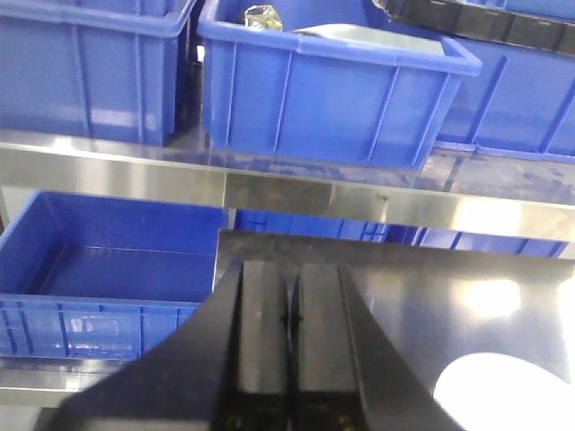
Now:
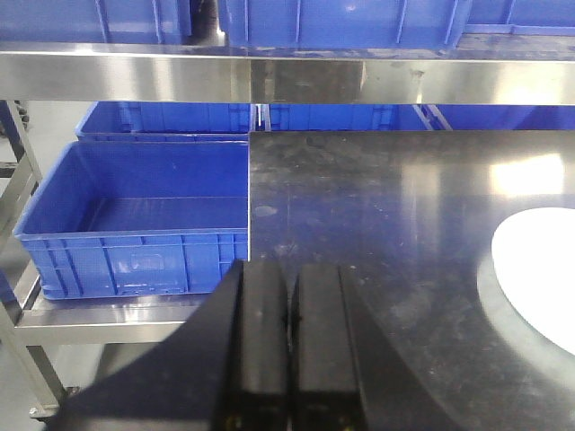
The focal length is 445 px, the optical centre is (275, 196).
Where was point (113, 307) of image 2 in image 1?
[62, 370]
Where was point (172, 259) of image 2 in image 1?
[129, 325]
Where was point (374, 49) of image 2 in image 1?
[345, 169]
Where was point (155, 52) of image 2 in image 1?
[135, 155]
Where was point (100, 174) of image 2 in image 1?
[65, 220]
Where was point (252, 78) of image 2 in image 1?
[226, 187]
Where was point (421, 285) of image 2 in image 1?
out of view
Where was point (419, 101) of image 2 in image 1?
[383, 219]
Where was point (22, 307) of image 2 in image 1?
out of view
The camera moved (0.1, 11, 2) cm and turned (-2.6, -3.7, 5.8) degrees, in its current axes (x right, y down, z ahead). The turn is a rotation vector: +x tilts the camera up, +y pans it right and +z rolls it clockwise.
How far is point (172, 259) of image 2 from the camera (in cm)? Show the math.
In image 1: (129, 325)
Lens distortion: small
Without the rotation = (129, 325) rotated by (2.6, 3.7, -5.8) degrees = (174, 314)
Parallax in y = 314 − 259 = 55 px
Pixels from centre = 314 − 196 = 118 px
Depth = (focal length × move down − pixels from centre × move ahead) / parallax = (445 × 11 − 118 × 2) / 55 = (4895 − 236) / 55 = 4659 / 55 = 84.7 cm
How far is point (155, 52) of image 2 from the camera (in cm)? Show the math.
In image 1: (135, 155)
Lens distortion: small
Without the rotation = (135, 155) rotated by (2.6, 3.7, -5.8) degrees = (161, 148)
Parallax in y = 148 − 52 = 96 px
Pixels from centre = 148 − 196 = -48 px
Depth = (focal length × move down − pixels from centre × move ahead) / parallax = (445 × 11 − (-48) × 2) / 96 = (4895 − (-96)) / 96 = 4991 / 96 = 52.0 cm
